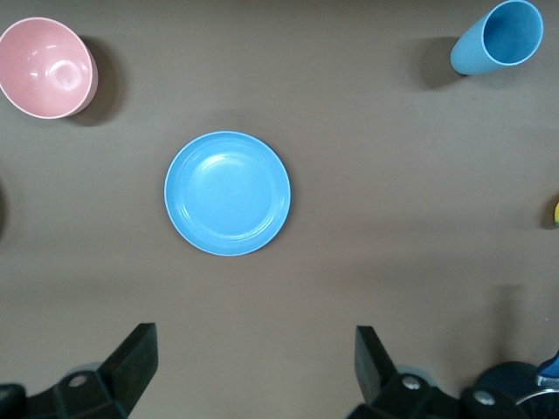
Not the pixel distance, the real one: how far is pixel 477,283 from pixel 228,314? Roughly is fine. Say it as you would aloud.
Four hundred thirty-seven millimetres

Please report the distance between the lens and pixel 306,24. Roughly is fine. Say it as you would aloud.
Five hundred seventeen millimetres

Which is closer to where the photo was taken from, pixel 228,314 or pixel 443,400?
Pixel 443,400

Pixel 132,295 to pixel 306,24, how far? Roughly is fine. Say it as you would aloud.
Five hundred twenty-nine millimetres

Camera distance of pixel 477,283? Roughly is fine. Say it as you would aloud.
Five hundred eighty-four millimetres

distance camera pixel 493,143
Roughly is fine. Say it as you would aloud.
Five hundred forty-seven millimetres

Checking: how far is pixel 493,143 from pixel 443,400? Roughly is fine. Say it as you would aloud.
Five hundred sixty millimetres

